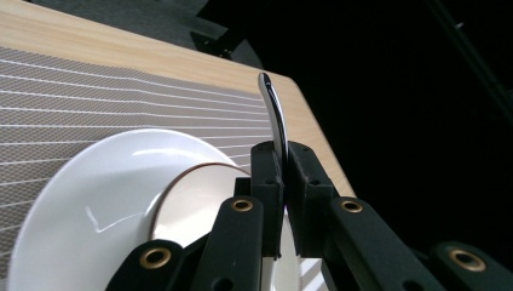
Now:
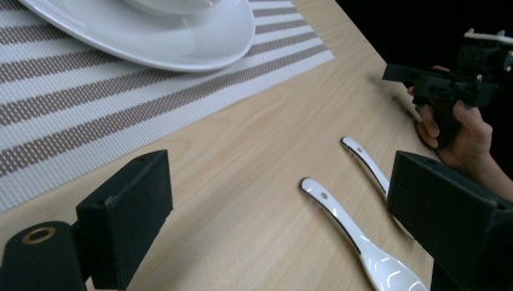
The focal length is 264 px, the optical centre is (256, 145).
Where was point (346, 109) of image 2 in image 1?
out of view
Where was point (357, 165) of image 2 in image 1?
out of view
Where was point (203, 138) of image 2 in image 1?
out of view
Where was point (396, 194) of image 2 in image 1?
on the gripper
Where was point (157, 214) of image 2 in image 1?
on the gripper
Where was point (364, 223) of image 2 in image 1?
out of view
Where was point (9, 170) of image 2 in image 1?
out of view
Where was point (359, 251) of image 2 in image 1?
out of view
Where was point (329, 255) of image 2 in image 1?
out of view
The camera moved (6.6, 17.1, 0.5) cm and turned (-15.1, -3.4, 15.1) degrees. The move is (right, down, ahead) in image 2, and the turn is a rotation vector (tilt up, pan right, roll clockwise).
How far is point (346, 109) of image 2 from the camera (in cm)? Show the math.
Match in image 1: out of view, so can't triangulate
Estimated depth ≈ 31.8 cm
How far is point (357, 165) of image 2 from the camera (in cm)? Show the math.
Match in image 1: out of view, so can't triangulate
Estimated depth ≈ 27.4 cm
